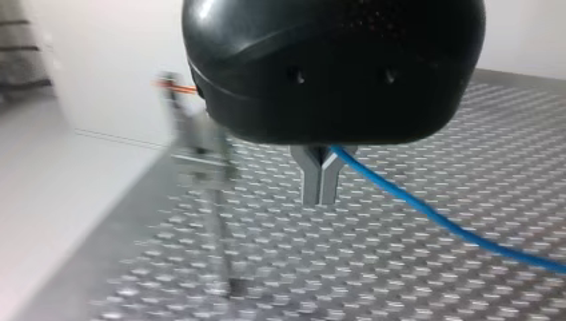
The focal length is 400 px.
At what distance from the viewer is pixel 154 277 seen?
31.5 centimetres

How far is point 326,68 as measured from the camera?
78 millimetres

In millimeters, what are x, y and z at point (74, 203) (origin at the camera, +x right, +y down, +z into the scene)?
(-722, 104, 1377)

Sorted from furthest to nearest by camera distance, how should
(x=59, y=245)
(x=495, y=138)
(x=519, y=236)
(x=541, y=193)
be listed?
(x=59, y=245)
(x=495, y=138)
(x=541, y=193)
(x=519, y=236)

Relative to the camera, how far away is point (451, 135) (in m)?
0.493

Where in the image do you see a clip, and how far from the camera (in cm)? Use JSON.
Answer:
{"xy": [200, 157], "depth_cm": 23.0}

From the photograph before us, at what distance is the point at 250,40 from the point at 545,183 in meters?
0.443

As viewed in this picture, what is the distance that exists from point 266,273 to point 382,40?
0.270 meters

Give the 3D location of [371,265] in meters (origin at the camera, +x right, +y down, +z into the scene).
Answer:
(0.068, 0.075, 0.329)

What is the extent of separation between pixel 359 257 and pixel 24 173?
1.543 m

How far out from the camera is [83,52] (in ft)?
4.690

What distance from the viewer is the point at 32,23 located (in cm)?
141.0

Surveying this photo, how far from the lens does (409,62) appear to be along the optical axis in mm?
78

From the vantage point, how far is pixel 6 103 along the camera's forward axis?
186.7cm

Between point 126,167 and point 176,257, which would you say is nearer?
point 176,257

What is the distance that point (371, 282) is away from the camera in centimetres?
31.7

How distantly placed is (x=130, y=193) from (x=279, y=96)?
1.135 ft

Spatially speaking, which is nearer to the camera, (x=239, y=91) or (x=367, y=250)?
(x=239, y=91)

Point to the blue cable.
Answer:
(433,217)
